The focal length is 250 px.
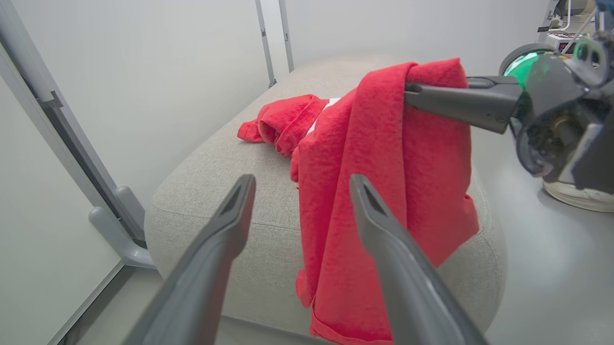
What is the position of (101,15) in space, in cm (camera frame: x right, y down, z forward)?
(-48.8, -37.5, 55.1)

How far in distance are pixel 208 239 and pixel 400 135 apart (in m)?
0.140

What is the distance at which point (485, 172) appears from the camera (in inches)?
32.66

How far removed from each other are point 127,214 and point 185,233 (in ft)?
1.375

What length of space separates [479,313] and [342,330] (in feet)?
0.596

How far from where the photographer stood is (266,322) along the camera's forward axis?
0.420 metres

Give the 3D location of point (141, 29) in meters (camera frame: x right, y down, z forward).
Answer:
(-0.456, -0.395, 0.653)

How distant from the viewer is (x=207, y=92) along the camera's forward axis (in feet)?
3.067

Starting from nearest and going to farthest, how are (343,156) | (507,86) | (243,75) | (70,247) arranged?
(507,86), (343,156), (70,247), (243,75)

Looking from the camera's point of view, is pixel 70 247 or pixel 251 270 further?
pixel 70 247

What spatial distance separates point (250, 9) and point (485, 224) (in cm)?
133.3

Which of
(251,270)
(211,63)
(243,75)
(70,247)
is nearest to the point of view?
(251,270)

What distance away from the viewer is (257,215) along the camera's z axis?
0.340 metres

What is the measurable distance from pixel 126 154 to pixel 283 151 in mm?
529

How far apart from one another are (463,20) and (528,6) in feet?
0.835

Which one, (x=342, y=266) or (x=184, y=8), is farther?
(x=184, y=8)

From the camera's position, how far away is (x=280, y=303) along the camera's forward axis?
14.50 inches

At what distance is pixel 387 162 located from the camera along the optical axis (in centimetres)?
17.6

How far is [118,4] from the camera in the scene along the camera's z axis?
0.581m

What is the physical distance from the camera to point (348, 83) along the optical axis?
0.675 m

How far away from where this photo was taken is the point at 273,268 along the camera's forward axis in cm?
33.3

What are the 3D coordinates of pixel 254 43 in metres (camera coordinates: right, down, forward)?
(-0.270, -0.663, 1.236)

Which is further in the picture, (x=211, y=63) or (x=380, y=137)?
(x=211, y=63)
